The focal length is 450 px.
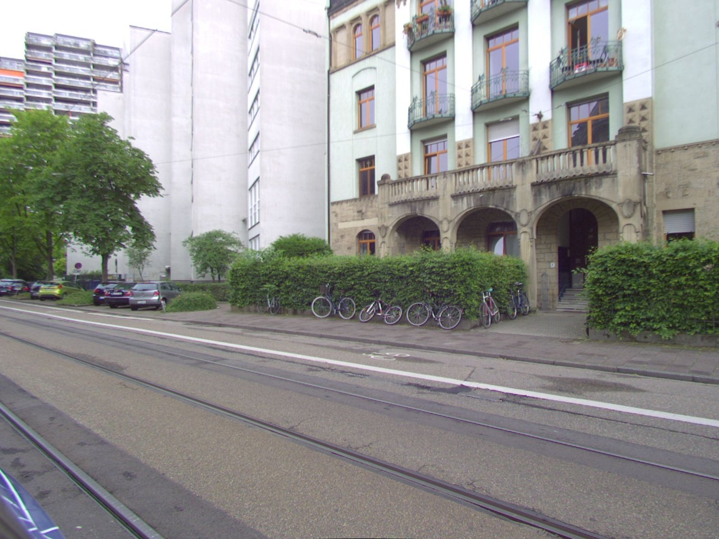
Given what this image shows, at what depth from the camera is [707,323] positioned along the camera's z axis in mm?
8658

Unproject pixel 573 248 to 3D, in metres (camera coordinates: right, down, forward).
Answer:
(8.13, -0.78, 16.88)

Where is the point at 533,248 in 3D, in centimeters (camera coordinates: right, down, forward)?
(578, -70, 1474)

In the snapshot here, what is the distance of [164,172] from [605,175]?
42.3 m

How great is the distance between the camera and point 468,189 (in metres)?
16.3

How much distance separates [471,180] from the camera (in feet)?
52.9

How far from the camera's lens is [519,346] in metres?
9.40

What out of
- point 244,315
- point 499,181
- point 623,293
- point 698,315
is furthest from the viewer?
point 244,315

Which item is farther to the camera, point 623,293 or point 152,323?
point 152,323

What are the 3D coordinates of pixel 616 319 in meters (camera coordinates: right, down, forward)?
(5.56, 1.05, 9.57)

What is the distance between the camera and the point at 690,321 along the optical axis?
869 cm

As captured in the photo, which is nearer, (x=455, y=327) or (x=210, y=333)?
(x=455, y=327)

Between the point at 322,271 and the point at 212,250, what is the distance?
17131mm

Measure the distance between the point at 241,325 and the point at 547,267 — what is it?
10.8 metres

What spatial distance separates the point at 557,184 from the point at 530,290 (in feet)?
11.2

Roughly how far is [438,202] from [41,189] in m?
28.6

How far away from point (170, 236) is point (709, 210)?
36568mm

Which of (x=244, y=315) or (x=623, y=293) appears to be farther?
(x=244, y=315)

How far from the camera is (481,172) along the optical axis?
58.2ft

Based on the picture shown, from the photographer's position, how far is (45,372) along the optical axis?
7.30 metres

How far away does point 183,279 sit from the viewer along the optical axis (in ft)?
127

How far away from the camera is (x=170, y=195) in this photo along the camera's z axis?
3849 centimetres

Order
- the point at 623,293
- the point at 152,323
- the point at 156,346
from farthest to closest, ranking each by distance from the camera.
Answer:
the point at 152,323, the point at 156,346, the point at 623,293
